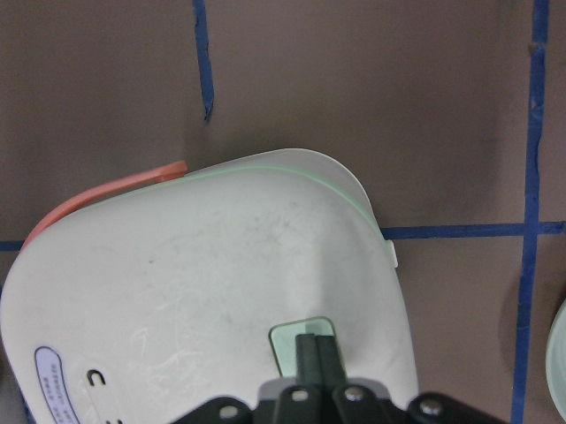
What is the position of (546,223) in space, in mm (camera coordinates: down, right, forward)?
(11, 196, 309)

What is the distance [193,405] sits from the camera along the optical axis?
169 mm

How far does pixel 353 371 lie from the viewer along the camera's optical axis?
159mm

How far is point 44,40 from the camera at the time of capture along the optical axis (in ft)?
1.098

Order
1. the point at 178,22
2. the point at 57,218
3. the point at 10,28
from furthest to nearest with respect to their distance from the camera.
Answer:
the point at 10,28
the point at 178,22
the point at 57,218

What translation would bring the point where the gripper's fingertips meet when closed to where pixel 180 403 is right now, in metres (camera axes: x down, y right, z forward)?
(0.021, -0.056, 0.010)

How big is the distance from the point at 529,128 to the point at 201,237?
0.852 ft

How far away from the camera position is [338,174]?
10.04 inches

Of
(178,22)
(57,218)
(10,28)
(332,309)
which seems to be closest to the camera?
(332,309)

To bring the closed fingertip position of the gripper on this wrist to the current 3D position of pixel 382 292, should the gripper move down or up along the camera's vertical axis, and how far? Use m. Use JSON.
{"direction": "up", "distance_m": 0.028}

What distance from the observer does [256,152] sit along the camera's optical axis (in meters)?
0.329

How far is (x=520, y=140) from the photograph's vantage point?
298 millimetres

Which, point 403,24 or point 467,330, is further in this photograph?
point 467,330

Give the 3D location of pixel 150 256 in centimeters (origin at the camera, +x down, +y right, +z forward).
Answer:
(1.8, -5.4, 15.9)

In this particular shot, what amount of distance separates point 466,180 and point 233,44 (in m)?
0.206

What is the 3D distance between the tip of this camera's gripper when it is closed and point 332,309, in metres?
0.024

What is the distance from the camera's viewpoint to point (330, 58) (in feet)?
0.999

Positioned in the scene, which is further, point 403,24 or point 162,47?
point 162,47

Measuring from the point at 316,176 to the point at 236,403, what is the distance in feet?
0.310

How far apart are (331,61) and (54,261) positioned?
9.02 inches

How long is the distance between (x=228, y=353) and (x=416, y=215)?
21.0 centimetres

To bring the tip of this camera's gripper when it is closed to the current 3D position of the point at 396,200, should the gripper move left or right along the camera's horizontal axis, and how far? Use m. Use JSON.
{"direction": "right", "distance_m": 0.074}

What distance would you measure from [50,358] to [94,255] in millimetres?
53

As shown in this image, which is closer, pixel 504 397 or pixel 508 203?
pixel 508 203

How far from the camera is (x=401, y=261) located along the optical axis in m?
0.333

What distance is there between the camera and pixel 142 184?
0.198 metres

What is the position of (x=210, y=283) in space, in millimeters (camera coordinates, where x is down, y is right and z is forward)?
(28, -30, 156)
